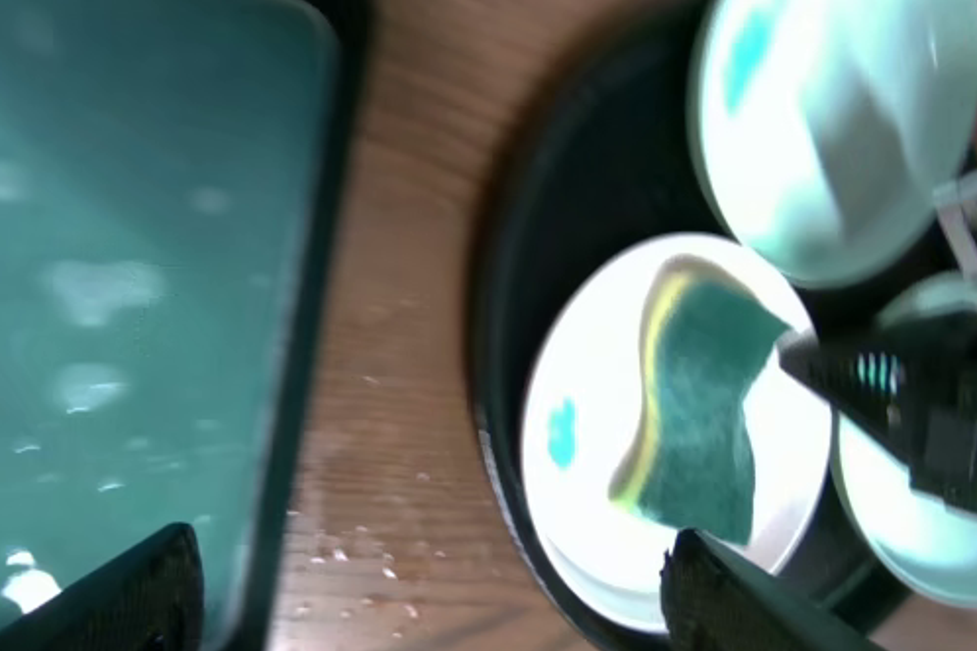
1. How far must I push the gripper forward so the fingertips line up with the green sponge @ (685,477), in millimeters? Leave out the unit.
169
2. Left or right: where is the green sponge relative to the jaws?
right
